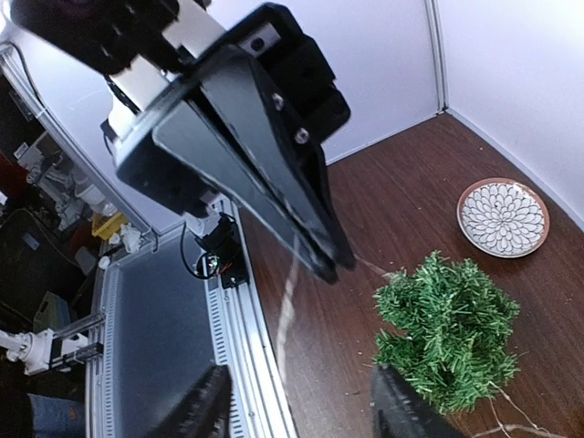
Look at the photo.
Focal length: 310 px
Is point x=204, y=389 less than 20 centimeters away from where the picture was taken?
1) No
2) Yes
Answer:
2
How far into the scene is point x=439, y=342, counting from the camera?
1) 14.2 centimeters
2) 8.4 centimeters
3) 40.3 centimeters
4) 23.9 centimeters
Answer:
4
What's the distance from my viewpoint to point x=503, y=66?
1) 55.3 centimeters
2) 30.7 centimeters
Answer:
1
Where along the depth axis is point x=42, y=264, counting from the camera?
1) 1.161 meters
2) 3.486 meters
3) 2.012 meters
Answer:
1
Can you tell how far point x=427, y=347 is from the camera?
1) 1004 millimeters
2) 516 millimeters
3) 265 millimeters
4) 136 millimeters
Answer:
3
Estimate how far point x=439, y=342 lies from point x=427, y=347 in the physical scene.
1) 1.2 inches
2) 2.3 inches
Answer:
1
